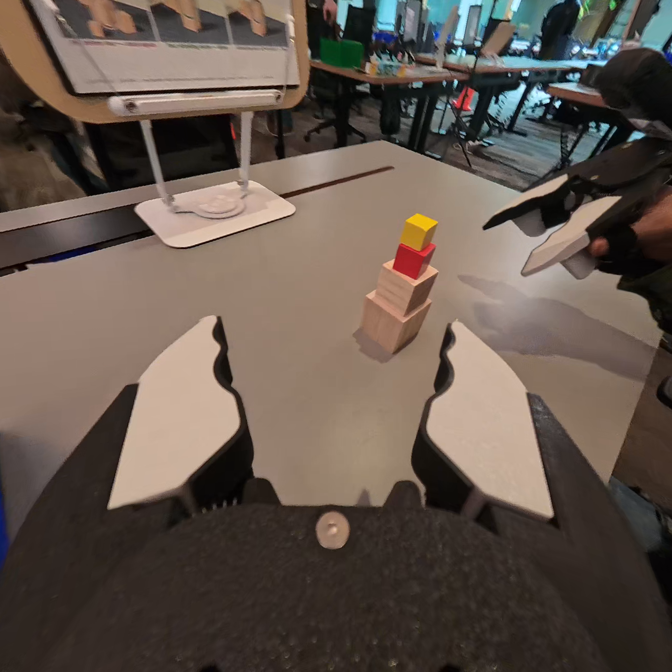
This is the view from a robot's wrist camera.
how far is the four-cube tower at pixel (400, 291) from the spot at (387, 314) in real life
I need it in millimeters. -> ~30 mm
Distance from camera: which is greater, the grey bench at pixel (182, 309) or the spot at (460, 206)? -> Probably the spot at (460, 206).
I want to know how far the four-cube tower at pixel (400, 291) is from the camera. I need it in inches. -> Approximately 10.3 in.
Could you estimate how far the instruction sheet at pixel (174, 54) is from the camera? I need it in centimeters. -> About 31.4 cm from the camera.
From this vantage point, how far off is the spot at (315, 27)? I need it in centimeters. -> Its depth is about 268.9 cm.
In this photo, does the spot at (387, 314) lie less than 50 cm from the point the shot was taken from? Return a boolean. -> True
